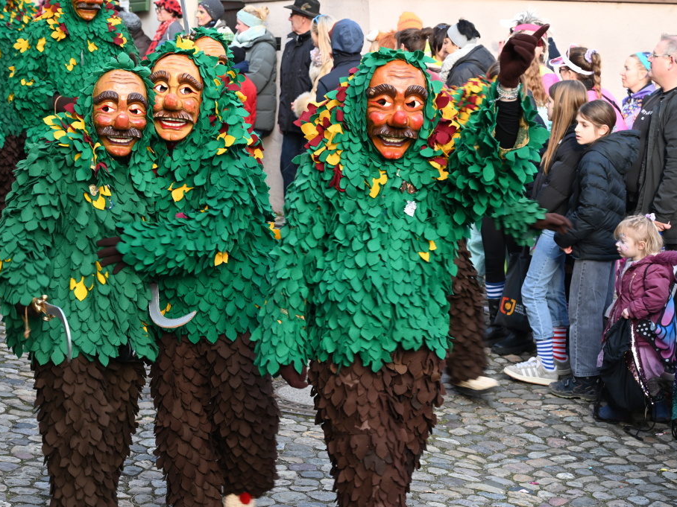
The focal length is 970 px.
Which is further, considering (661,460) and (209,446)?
(661,460)

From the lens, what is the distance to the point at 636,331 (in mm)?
5724

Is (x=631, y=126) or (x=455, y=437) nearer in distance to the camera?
(x=455, y=437)

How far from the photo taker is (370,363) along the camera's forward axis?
3837mm

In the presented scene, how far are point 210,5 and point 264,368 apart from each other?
633 centimetres

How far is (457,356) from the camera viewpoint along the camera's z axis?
616 centimetres

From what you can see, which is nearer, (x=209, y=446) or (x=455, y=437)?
(x=209, y=446)

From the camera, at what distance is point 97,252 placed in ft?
13.2

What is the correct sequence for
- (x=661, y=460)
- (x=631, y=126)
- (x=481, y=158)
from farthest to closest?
1. (x=631, y=126)
2. (x=661, y=460)
3. (x=481, y=158)

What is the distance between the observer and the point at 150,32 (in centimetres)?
1395

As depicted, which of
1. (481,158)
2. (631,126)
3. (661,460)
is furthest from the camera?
(631,126)

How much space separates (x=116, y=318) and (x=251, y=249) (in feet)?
2.17

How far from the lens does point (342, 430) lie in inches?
152

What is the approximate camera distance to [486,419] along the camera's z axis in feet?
19.4

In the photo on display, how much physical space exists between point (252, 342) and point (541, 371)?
2.97 m

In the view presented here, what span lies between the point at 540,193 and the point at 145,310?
329 cm

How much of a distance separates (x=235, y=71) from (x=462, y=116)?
1.13 meters

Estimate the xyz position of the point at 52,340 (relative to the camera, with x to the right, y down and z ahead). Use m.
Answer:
(-1.17, 0.36, 3.98)

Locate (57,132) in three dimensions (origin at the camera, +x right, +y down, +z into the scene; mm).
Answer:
(-1173, -505, 4048)

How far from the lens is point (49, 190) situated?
397 centimetres

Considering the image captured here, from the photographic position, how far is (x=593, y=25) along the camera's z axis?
991cm

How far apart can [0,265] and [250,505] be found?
1555 millimetres

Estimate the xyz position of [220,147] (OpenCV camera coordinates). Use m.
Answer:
(-0.51, -0.46, 4.18)
